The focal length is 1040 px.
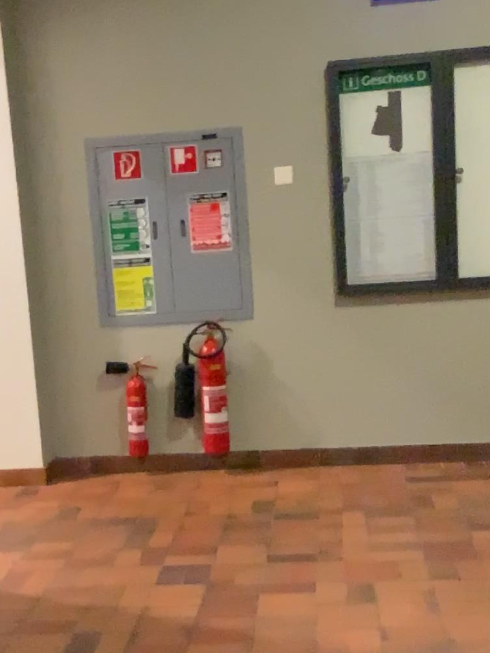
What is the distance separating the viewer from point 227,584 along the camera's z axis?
3.75 m

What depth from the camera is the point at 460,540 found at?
13.4 ft

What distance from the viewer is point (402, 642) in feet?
10.5

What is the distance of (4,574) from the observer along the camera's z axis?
3946 mm

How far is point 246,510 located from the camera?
15.2ft
